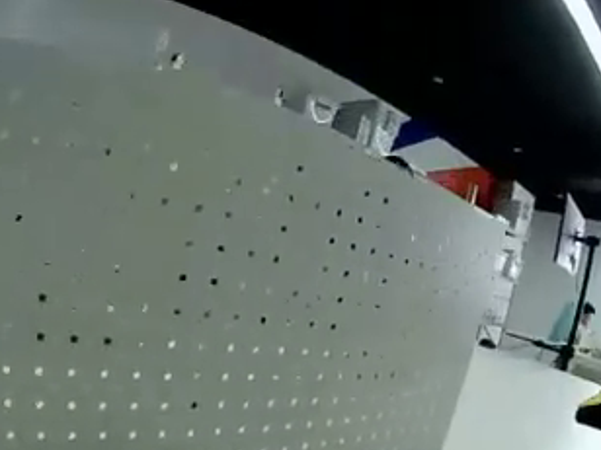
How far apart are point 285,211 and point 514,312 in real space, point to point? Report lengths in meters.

5.320 m

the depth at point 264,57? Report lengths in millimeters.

3044 mm

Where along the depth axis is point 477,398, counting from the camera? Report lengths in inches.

36.5 in

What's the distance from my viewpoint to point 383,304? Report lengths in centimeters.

41.4 cm

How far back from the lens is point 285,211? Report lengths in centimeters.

34.2 cm

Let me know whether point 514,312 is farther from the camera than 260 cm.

Yes

